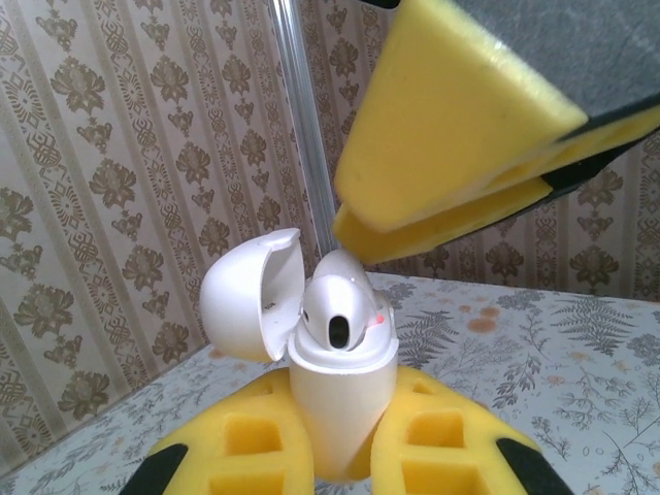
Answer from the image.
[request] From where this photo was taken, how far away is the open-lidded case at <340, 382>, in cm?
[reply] around 6.6 centimeters
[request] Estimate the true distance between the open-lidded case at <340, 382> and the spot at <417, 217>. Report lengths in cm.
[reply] around 3.1 centimeters
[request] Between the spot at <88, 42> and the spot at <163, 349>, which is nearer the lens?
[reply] the spot at <88, 42>
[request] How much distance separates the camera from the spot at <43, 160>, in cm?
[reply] around 51.9 centimeters
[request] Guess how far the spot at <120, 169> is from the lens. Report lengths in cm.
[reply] around 59.5 centimeters
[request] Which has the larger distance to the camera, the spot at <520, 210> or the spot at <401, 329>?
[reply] the spot at <401, 329>
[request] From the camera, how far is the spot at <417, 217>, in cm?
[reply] around 7.2 centimeters
